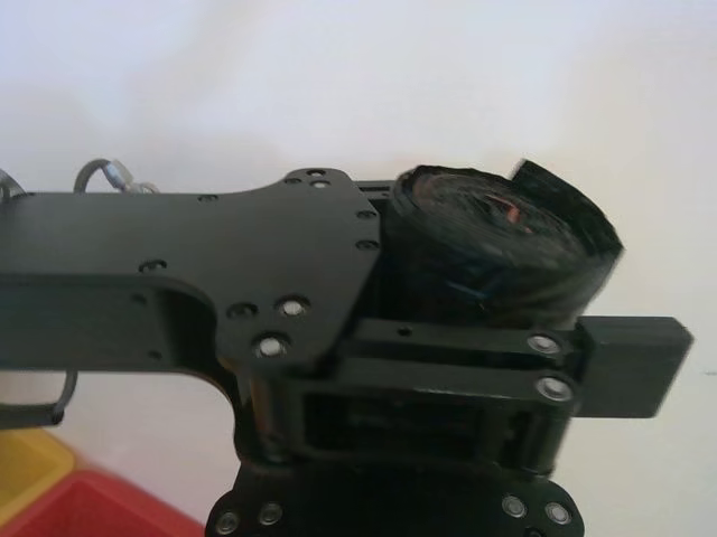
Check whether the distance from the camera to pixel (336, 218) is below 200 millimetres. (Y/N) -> Y.
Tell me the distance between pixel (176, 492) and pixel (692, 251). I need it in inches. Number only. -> 14.7
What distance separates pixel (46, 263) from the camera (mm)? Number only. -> 80
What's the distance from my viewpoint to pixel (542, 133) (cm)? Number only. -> 19.3
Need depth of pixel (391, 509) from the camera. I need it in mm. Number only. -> 100
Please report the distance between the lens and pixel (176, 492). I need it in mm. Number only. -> 342
